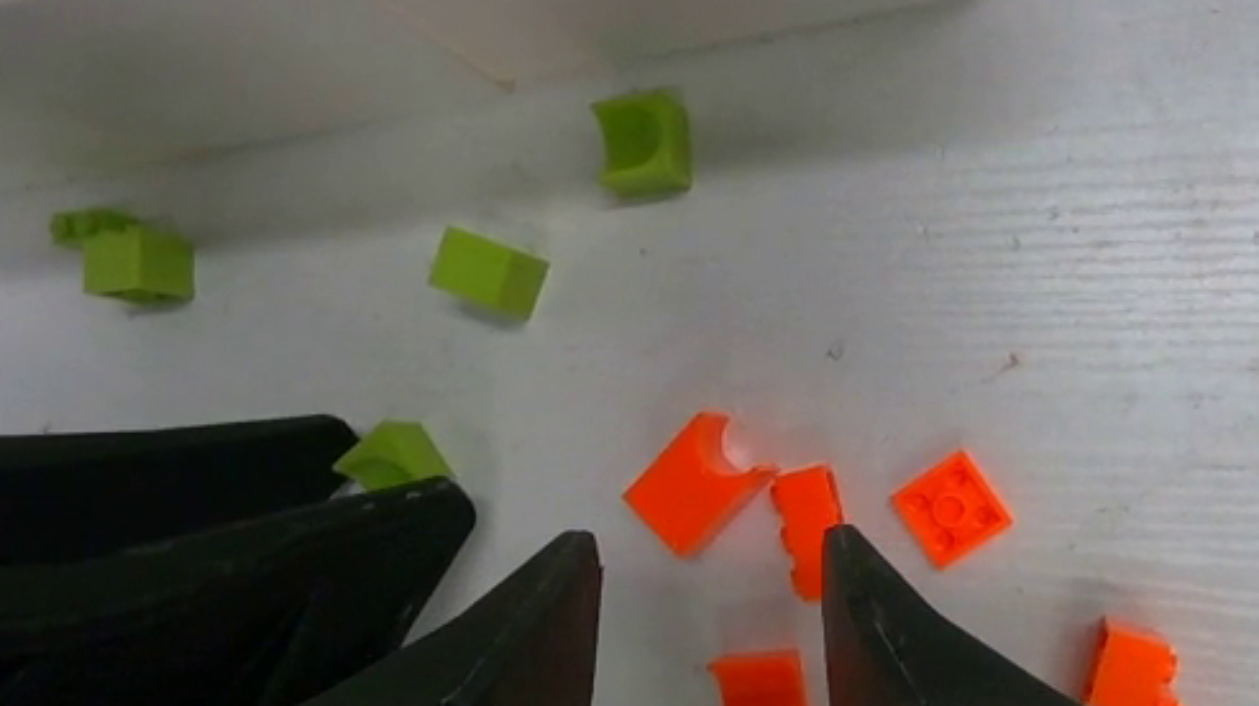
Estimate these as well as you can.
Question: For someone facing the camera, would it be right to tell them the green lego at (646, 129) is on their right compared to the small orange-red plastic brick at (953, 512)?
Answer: yes

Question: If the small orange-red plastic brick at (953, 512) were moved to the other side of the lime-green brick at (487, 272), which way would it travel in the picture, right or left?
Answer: left

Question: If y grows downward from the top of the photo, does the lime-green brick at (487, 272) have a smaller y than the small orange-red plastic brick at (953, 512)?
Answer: yes

